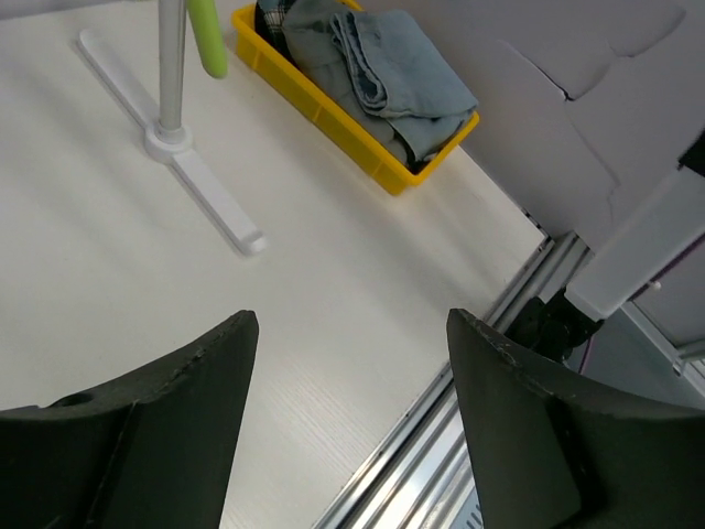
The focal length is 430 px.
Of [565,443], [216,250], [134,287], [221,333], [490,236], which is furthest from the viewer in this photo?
[490,236]

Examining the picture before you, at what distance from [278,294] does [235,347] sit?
40.7cm

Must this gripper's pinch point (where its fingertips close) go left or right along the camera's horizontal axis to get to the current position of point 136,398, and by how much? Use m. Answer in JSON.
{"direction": "left", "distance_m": 0.036}

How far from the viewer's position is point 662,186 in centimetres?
40.4

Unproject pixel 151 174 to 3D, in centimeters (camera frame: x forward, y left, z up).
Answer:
(53.0, 24.7, 10.9)

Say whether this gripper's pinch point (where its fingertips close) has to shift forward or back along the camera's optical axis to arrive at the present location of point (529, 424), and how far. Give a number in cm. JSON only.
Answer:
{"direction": "back", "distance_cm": 6.8}

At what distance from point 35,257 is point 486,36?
2.416 ft

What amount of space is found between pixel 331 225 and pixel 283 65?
24.5 centimetres

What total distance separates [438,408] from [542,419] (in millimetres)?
501

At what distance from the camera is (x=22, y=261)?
0.432 meters

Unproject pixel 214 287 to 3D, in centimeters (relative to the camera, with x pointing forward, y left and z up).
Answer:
(49.7, 15.9, -2.7)

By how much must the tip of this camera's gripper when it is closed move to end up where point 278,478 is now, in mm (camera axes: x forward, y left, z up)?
(287, 74, -202)

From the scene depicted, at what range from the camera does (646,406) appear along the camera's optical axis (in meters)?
0.068

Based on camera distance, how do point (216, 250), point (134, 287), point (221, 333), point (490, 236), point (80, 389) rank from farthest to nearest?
point (490, 236), point (216, 250), point (134, 287), point (80, 389), point (221, 333)

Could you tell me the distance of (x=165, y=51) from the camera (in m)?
0.423

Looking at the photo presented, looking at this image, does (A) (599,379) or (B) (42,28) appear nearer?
(B) (42,28)

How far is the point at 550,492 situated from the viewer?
7.3 cm

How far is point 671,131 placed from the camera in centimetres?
63.6

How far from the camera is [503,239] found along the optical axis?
2.409 feet

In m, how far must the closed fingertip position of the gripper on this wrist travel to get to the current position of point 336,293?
0.410

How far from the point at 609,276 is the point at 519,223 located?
0.316 m

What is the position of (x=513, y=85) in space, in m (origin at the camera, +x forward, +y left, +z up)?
(0.748, -0.282, 0.311)

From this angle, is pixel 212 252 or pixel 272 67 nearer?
pixel 212 252

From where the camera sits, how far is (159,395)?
7.7 centimetres

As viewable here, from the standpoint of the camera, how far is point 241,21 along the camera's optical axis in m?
0.632

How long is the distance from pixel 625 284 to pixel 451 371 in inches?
9.19

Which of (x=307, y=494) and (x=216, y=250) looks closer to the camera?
(x=307, y=494)
